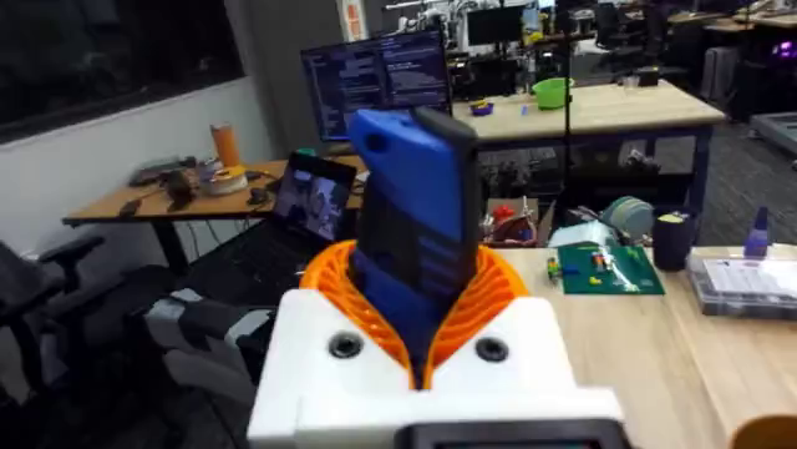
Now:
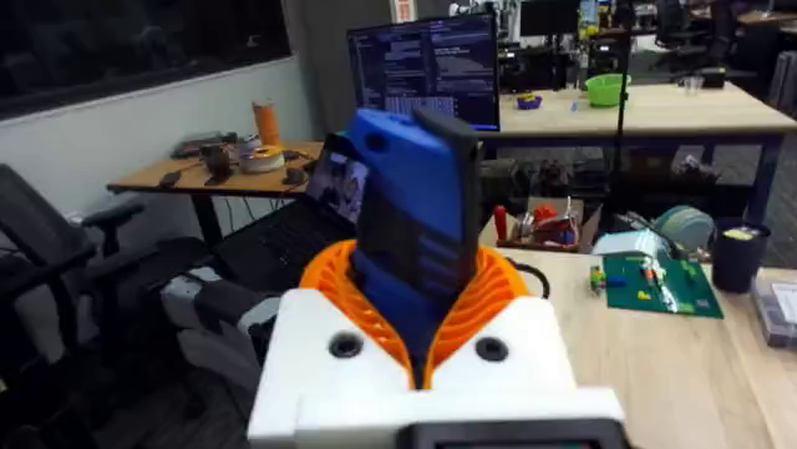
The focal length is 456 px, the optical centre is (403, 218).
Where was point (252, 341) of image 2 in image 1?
[240, 352]
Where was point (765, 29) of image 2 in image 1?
[691, 27]
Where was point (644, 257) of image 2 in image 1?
[594, 246]
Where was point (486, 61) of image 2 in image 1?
[437, 74]
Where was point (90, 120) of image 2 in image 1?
[40, 154]
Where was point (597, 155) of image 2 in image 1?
[550, 154]
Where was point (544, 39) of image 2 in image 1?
[492, 47]
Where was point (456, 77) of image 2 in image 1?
[410, 91]
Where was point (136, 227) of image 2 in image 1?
[96, 260]
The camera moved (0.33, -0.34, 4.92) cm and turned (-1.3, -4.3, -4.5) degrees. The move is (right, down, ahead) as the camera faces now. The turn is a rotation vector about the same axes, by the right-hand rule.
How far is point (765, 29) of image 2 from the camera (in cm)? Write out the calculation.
Match in image 1: (691, 27)
Lens distortion: small
Corrected for the turn = (691, 27) rotated by (1.3, 4.3, 4.5) degrees = (760, 30)
Disparity in x = 760 - 765 = -5 px, too small to triangulate
Estimated depth ≈ 448.3 cm
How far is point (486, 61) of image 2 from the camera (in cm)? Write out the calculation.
Match in image 1: (437, 74)
Lens distortion: small
Corrected for the turn = (437, 74) rotated by (1.3, 4.3, 4.5) degrees = (484, 66)
Disparity in y = 66 - 61 = 5 px, too small to triangulate
Estimated depth ≈ 141.2 cm
